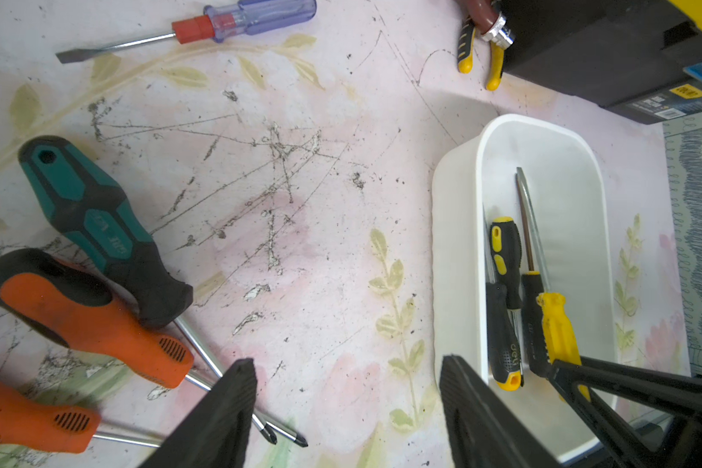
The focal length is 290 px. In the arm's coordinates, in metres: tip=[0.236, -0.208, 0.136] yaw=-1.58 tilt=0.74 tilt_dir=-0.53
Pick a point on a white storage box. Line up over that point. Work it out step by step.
White storage box: pixel (523, 142)
Where the gripper would land: (278, 313)
Offset right in the image ≈ 0.213 m
Offset up in the image ≈ 0.137 m
Image right, in the arm's axes = (cos(yaw), sin(yaw)) = (cos(-1.58), sin(-1.58)) = (-0.009, -1.000)
Image up, in the arm's axes = (-sin(yaw), cos(yaw)) = (1.000, -0.009)
Move = offset right * image right + offset up * image up = 0.213 * (-0.009, -1.000) + 0.137 * (1.000, -0.009) = (0.135, -0.214) m
Target = tip + move = (0.236, -0.208) + (0.135, -0.214) = (0.371, -0.422) m
Length of the move = sqrt(0.135^2 + (-0.214)^2) = 0.253 m
Lined up before moving (within 0.02 m)? 0.253 >= 0.02, so no
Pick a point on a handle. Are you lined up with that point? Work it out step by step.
Handle: pixel (84, 202)
Where the gripper would land: (278, 313)
Offset right in the image ≈ -0.104 m
Offset up in the image ≈ 0.060 m
Image right, in the arm's axes = (cos(yaw), sin(yaw)) = (cos(-1.58), sin(-1.58)) = (-0.009, -1.000)
Image up, in the arm's axes = (-sin(yaw), cos(yaw)) = (1.000, -0.009)
Move = offset right * image right + offset up * image up = -0.104 * (-0.009, -1.000) + 0.060 * (1.000, -0.009) = (0.061, 0.103) m
Target = tip + move = (0.236, -0.208) + (0.061, 0.103) = (0.297, -0.105) m
Length of the move = sqrt(0.061^2 + 0.103^2) = 0.120 m
Lined up (within 0.02 m)? 0.120 >= 0.02, so no
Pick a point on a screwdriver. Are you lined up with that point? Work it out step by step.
Screwdriver: pixel (269, 12)
Where the gripper would land: (278, 313)
Offset right in the image ≈ -0.019 m
Offset up in the image ≈ 0.198 m
Image right, in the arm's axes = (cos(yaw), sin(yaw)) = (cos(-1.58), sin(-1.58)) = (-0.009, -1.000)
Image up, in the arm's axes = (-sin(yaw), cos(yaw)) = (1.000, -0.009)
Move = offset right * image right + offset up * image up = -0.019 * (-0.009, -1.000) + 0.198 * (1.000, -0.009) = (0.198, 0.017) m
Target = tip + move = (0.236, -0.208) + (0.198, 0.017) = (0.434, -0.191) m
Length of the move = sqrt(0.198^2 + 0.017^2) = 0.199 m
Lined up (within 0.02 m)? 0.199 >= 0.02, so no
